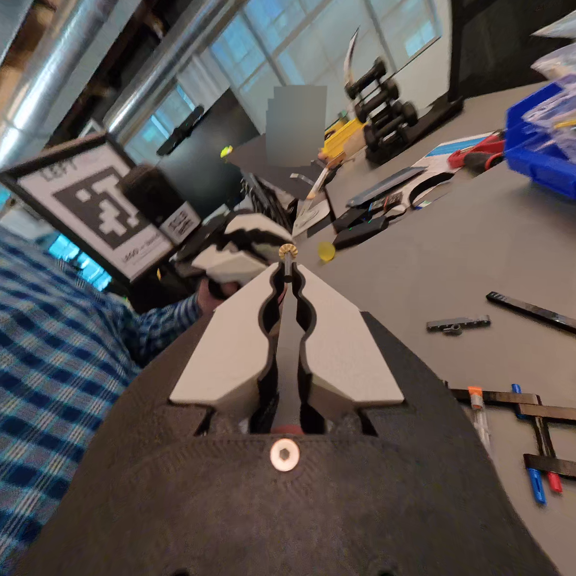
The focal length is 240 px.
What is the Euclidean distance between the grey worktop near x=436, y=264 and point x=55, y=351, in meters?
0.437

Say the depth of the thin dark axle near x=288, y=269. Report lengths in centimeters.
13.3

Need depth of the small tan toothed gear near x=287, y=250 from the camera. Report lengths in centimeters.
15.8

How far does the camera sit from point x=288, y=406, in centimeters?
30.9

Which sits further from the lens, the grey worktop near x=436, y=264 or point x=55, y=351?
grey worktop near x=436, y=264

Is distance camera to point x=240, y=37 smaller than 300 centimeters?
No

